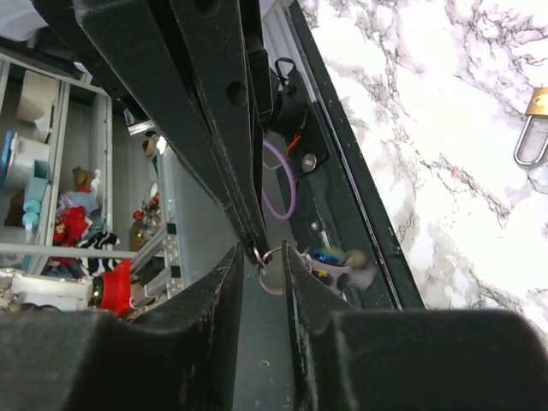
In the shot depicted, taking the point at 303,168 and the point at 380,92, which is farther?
the point at 303,168

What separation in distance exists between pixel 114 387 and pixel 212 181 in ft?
0.35

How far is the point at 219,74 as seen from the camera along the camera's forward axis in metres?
0.12

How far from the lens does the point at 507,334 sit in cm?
3.2

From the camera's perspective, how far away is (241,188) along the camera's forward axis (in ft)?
0.47

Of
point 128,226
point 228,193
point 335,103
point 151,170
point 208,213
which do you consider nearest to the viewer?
point 228,193

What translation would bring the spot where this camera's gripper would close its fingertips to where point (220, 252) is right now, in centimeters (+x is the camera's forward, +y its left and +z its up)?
(55.6, 11.1, -7.4)

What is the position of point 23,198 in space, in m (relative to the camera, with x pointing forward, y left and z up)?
(1.999, 1.520, 0.055)

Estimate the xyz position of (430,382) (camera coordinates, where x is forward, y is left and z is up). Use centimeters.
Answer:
(3.0, -1.4, -1.6)

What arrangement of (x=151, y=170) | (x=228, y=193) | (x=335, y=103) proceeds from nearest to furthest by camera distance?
(x=228, y=193), (x=335, y=103), (x=151, y=170)

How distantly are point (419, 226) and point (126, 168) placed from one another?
2.52 m

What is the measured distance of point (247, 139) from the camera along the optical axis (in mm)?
136

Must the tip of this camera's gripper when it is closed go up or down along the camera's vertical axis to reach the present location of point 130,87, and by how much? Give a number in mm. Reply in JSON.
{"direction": "up", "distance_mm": 61}

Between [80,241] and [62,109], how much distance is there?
0.99 meters

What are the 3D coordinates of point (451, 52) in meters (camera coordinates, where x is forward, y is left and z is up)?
(0.391, -0.206, 0.182)

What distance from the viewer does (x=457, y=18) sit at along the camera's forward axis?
390mm

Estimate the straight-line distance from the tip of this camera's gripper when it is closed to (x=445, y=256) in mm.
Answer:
289

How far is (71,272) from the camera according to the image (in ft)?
5.96

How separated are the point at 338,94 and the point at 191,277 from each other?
521 millimetres

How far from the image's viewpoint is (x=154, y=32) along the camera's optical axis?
0.10 meters

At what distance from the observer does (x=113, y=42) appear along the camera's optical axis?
4.04 inches

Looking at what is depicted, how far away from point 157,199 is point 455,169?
6.966 feet

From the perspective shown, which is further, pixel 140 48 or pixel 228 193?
pixel 228 193

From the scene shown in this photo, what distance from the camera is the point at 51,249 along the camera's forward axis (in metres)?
1.68

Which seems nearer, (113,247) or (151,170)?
(113,247)

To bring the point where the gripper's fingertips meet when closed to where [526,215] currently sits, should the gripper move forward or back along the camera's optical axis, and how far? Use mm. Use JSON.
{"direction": "forward", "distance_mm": 165}

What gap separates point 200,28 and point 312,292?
8.9cm
